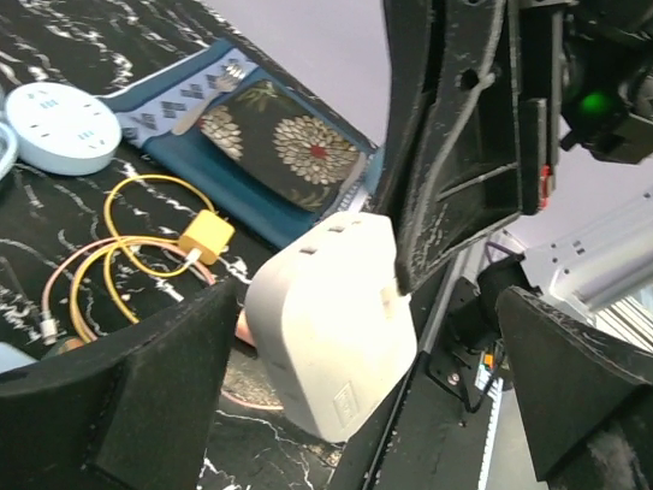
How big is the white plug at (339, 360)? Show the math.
Real size ≈ 6.4 cm
Endpoints: (309, 232), (356, 431)
Size in pixels = √((356 - 309)² + (431 - 232)²) = 204 px
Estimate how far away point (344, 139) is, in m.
0.74
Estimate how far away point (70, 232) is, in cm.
44.1
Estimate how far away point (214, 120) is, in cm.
60.8
